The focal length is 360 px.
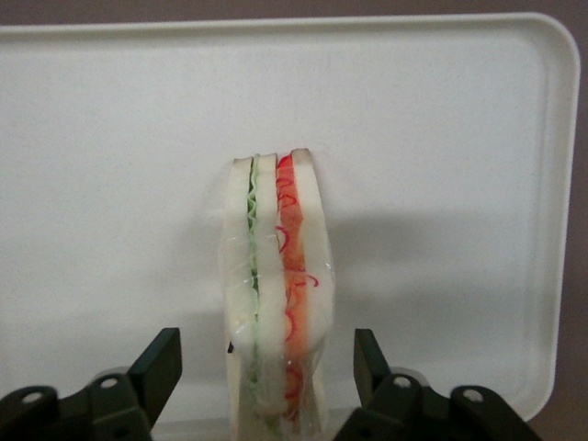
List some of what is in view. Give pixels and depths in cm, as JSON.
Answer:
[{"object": "cream tray", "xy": [441, 138], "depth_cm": 21.7}, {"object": "sandwich", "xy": [278, 294], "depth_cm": 14.6}]

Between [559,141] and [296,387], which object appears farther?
[559,141]

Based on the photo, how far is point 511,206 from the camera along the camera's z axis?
0.228 m

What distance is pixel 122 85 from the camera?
20.0cm

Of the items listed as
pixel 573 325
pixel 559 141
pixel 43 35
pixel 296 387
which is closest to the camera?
pixel 296 387

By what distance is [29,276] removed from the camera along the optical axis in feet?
0.705

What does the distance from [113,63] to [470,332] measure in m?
0.277

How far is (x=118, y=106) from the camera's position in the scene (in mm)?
202

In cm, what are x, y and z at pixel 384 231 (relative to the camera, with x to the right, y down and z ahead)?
(5.5, 0.4, 22.4)

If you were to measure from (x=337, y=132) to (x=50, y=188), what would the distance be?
17.2 centimetres

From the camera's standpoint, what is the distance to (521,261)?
9.23 inches

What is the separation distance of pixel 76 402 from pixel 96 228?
130 millimetres

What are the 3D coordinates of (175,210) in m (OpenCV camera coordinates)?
(-0.073, -0.009, 0.214)

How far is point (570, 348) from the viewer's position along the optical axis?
249mm

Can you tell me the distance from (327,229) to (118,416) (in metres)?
0.154

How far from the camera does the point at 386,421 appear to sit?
8.6 cm

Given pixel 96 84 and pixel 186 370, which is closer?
pixel 96 84

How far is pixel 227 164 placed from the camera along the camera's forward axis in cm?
21.1
